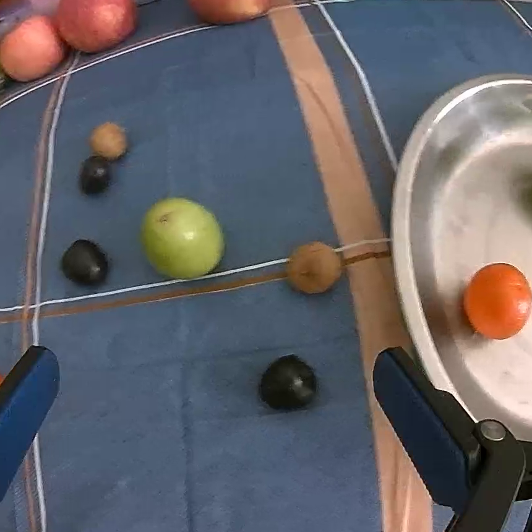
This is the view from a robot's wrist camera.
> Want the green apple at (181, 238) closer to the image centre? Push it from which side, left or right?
left
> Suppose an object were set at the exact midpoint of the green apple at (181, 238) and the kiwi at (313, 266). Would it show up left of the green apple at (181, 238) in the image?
no
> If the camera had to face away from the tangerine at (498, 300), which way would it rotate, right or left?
left
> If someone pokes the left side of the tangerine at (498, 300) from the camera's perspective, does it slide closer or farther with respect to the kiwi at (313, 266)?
farther
